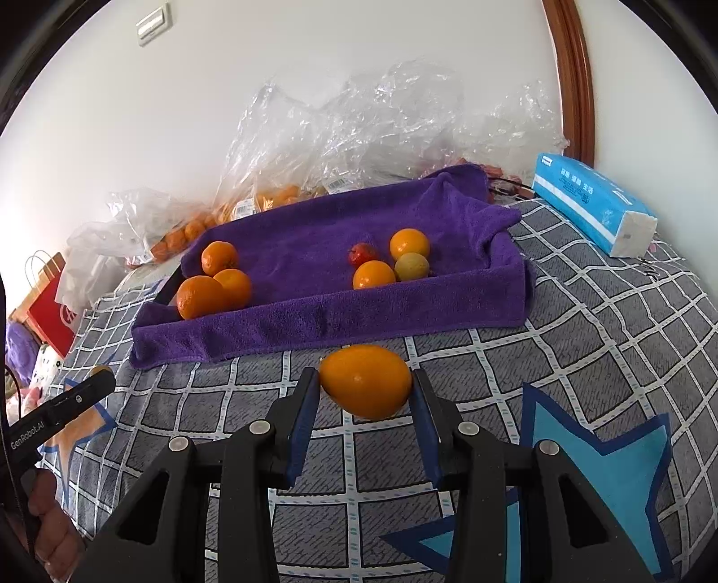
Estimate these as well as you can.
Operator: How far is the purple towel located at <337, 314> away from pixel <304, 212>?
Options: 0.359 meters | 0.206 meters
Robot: 0.206 meters
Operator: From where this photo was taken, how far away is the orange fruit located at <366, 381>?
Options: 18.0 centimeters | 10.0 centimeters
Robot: 10.0 centimeters
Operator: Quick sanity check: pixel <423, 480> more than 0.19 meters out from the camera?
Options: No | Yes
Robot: No
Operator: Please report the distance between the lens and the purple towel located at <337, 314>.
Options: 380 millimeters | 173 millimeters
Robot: 173 millimeters
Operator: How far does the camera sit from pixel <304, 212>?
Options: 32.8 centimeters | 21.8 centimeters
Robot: 32.8 centimeters
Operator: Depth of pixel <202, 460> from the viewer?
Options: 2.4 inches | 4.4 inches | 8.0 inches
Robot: 2.4 inches
